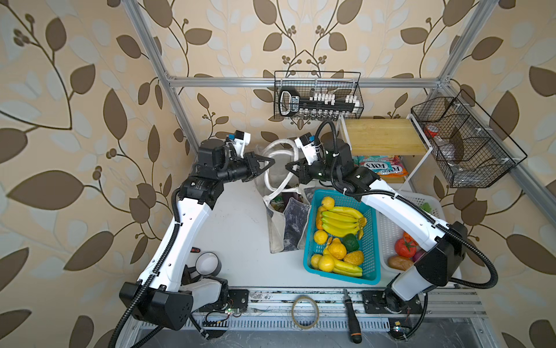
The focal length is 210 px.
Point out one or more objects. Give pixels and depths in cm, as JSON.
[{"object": "small yellow lemon", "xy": [320, 237], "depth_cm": 85.6}, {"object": "green bell pepper", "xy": [350, 240], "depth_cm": 83.3}, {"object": "black socket tool set", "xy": [320, 106], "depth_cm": 84.9}]
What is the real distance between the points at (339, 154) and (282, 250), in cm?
49.7
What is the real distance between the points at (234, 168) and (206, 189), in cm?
11.0
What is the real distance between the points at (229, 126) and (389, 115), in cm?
83.5
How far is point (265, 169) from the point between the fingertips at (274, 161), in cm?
4.7
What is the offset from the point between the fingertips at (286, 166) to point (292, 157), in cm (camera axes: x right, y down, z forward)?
2.0, -2.7, -4.0
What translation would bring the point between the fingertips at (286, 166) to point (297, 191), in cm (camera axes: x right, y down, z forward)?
3.7, 8.7, 1.9
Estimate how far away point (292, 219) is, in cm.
80.1
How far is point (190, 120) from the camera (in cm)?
111.7
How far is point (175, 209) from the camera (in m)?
0.451
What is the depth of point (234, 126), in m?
1.143
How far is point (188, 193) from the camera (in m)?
0.488
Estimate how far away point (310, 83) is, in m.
0.922
